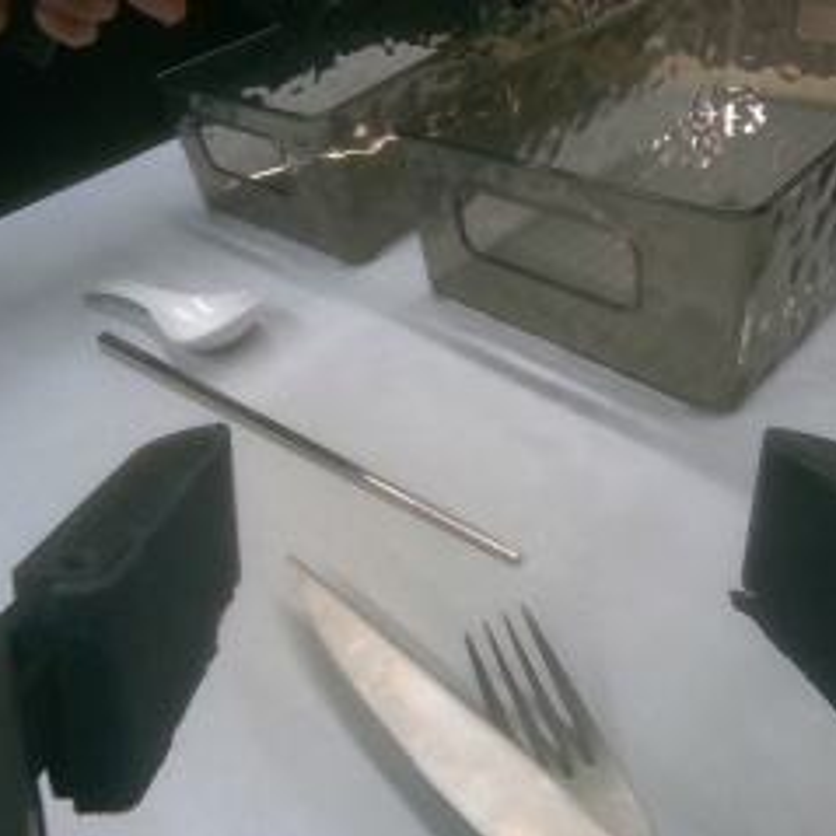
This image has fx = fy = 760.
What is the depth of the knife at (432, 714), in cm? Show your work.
Physical size: about 1.6 cm
Edge pixels: (403, 745), (452, 695)
Size in the image = sqrt((452 - 403)^2 + (745 - 695)^2) = 70 px
Depth = focal length * physical size / size in the image = 760 * 1.6 / 70 = 17.4 cm
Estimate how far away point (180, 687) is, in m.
0.08
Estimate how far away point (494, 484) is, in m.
0.25
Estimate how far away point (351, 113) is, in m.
0.33
